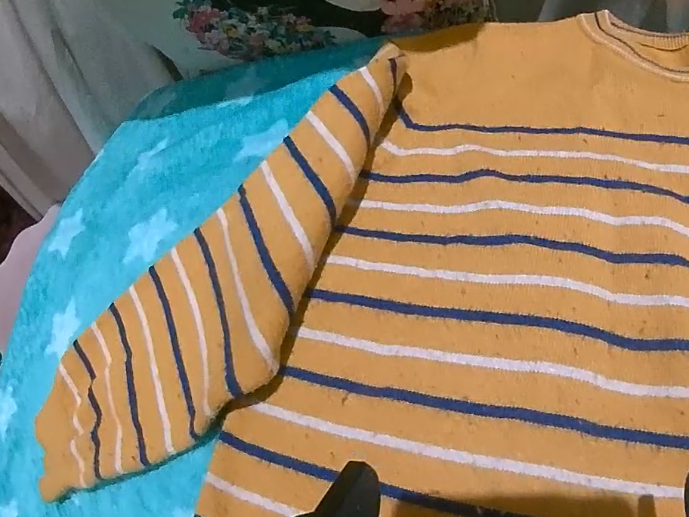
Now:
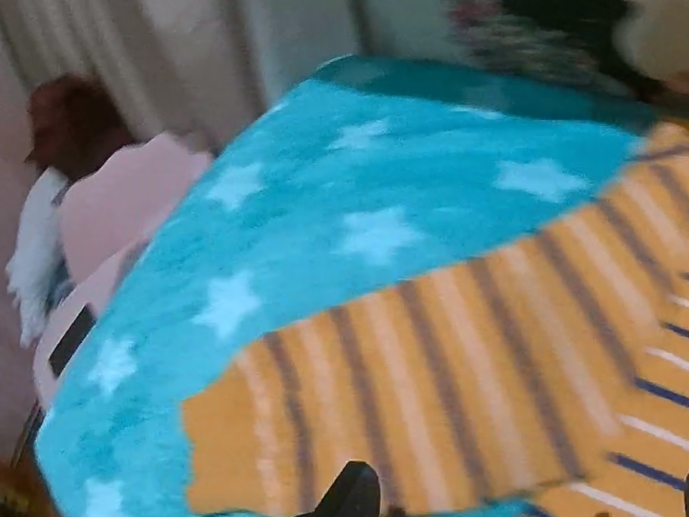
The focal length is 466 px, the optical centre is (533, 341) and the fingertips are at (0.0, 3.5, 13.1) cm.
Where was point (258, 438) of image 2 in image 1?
[74, 428]
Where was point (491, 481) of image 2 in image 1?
[195, 417]
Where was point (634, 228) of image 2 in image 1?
[306, 153]
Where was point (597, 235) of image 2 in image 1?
[275, 171]
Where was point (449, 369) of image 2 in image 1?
[176, 330]
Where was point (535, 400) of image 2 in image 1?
[221, 338]
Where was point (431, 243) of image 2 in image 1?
[179, 229]
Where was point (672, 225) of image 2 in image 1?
[345, 138]
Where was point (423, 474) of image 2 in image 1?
[163, 425]
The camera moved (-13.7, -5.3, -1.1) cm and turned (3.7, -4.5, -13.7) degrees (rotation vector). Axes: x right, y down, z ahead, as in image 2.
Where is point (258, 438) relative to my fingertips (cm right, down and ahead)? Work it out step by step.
Same point in image 1: (74, 428)
Lens distortion: too large to triangulate
Estimated depth: about 21.2 cm
Right of the camera: about -14.5 cm
Down from the camera: about 5.1 cm
Offset = (right, down, depth) - fingertips = (-14.5, 5.1, 21.2) - (0.0, 3.5, 13.1) = (-14.5, 1.6, 8.1) cm
Is that point where the fingertips would close? no
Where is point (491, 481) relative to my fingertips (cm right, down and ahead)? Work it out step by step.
Same point in image 1: (195, 417)
Lens distortion: too large to triangulate
Estimated depth: about 20.6 cm
Right of the camera: about -1.9 cm
Down from the camera: about 6.4 cm
Offset = (right, down, depth) - fingertips = (-1.9, 6.4, 20.6) - (0.0, 3.5, 13.1) = (-1.9, 2.9, 7.5) cm
Is that point where the fingertips would close? no
